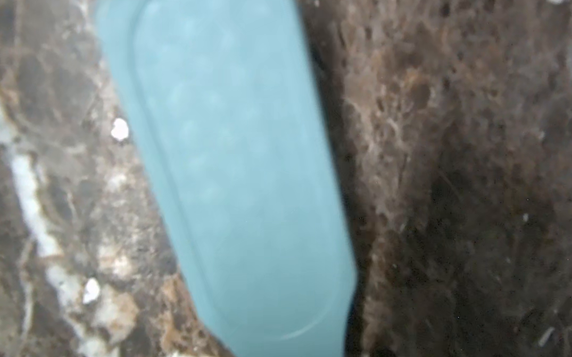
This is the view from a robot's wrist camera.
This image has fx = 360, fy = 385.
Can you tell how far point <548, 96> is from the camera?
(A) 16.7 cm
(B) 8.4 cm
B

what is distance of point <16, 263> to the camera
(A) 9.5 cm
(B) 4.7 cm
A

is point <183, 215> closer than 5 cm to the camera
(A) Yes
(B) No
B

